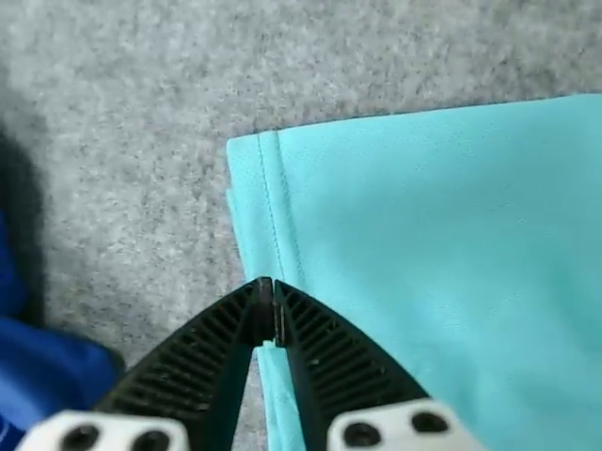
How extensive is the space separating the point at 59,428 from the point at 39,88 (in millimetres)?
147

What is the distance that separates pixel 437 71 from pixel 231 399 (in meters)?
0.132

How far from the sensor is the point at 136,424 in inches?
2.89

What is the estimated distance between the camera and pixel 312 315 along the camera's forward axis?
11.1cm

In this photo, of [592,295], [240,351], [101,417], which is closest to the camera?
[101,417]

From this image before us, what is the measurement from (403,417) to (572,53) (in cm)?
14.7

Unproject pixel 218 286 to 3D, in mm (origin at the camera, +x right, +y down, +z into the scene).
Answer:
(-29, 27, 172)

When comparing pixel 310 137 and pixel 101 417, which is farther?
pixel 310 137

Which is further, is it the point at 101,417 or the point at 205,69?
the point at 205,69

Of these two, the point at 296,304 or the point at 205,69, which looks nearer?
the point at 296,304

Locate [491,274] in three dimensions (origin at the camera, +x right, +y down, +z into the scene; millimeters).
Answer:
(72, 20, 154)

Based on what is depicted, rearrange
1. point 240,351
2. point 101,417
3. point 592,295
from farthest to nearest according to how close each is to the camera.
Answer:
1. point 592,295
2. point 240,351
3. point 101,417

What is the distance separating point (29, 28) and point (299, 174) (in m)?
0.124

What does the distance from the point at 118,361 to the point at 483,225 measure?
154 millimetres

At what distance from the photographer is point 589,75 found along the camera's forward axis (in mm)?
153

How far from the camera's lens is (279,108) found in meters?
0.164

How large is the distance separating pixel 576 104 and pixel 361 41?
7.8 centimetres

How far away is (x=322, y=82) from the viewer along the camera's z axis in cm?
16.2

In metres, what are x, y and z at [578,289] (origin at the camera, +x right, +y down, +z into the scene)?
(0.102, 0.025, 0.152)

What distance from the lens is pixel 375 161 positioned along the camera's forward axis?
0.505 ft

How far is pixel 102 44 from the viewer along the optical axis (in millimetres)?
168

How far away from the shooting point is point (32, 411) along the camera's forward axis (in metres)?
0.137

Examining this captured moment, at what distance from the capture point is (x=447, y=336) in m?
0.154
